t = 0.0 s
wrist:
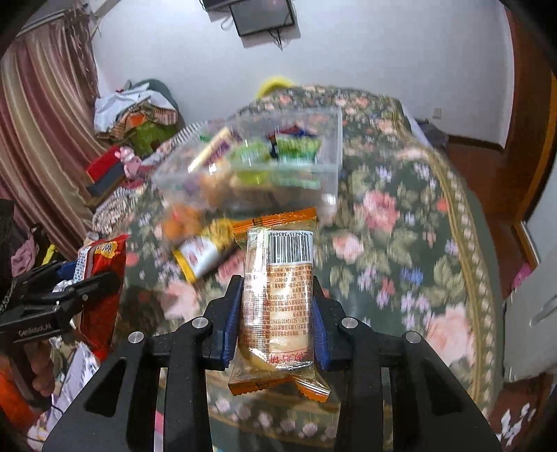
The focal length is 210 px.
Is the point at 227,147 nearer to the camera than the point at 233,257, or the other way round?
the point at 233,257
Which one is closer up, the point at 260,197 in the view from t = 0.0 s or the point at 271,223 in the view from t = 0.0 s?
the point at 271,223 in the view from t = 0.0 s
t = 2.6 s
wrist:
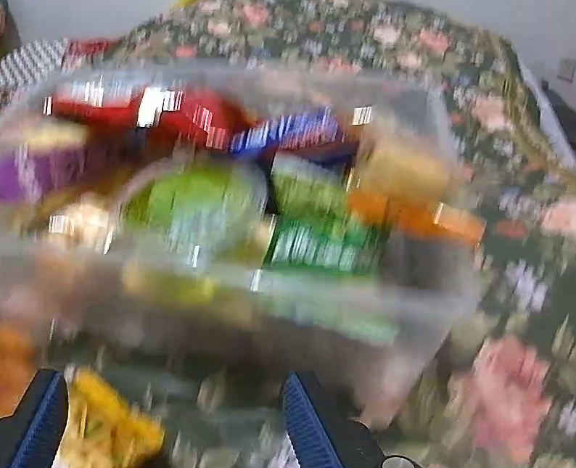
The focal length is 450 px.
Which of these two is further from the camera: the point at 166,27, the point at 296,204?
the point at 166,27
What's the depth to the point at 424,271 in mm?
165 mm
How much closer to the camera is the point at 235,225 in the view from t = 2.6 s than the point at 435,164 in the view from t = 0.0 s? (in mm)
81 mm
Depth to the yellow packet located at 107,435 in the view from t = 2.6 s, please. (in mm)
149 mm
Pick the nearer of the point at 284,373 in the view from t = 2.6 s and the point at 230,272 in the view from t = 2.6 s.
the point at 230,272 in the view from t = 2.6 s
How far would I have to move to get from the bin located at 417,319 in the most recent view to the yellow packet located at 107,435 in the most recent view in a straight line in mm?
121 mm
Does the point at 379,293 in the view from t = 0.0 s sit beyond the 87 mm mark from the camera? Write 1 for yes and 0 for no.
1
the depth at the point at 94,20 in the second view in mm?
1454 mm
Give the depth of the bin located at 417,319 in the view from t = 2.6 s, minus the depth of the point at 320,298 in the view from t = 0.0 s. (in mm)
49 mm
